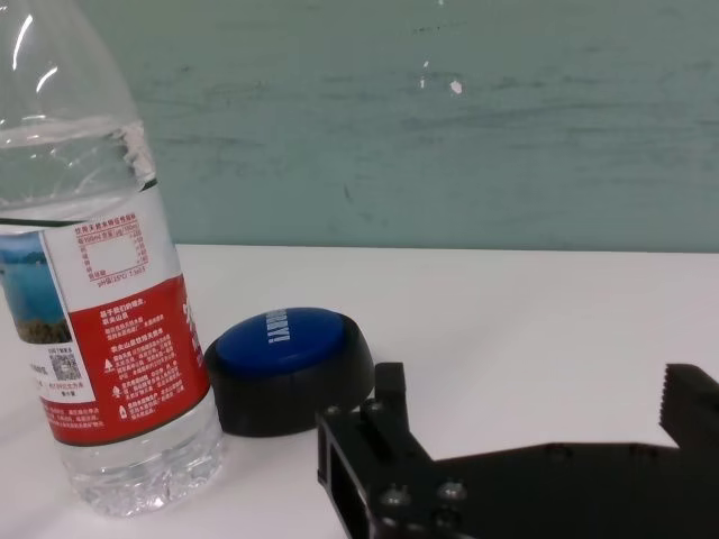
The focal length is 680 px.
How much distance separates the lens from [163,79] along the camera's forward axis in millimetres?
614

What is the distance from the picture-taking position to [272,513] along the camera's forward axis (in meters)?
0.264

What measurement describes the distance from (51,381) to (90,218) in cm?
6.3

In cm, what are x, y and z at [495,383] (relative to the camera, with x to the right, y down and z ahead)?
(6.2, 5.1, 33.4)

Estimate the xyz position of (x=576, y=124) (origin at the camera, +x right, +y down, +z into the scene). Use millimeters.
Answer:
(141, -105, 465)

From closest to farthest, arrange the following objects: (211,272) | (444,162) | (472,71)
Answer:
(472,71)
(444,162)
(211,272)

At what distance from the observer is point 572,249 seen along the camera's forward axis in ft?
1.642

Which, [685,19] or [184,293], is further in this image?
[685,19]

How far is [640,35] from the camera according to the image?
0.428 meters

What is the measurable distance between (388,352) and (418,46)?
238 mm

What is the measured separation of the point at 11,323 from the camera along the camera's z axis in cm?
52.3

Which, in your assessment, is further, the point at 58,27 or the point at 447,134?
the point at 447,134

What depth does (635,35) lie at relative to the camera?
1.407ft

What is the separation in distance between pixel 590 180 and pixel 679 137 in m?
0.061

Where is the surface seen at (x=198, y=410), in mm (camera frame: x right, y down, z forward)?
(-70, 53, 277)

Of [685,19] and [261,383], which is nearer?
[261,383]

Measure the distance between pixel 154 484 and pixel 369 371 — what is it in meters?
0.117

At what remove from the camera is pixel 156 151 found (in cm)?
65.1

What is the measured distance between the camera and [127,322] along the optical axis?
9.80 inches

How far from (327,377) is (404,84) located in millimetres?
277

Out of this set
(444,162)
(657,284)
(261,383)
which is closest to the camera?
(261,383)

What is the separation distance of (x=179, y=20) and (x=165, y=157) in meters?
0.128

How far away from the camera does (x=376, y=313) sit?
0.440 metres
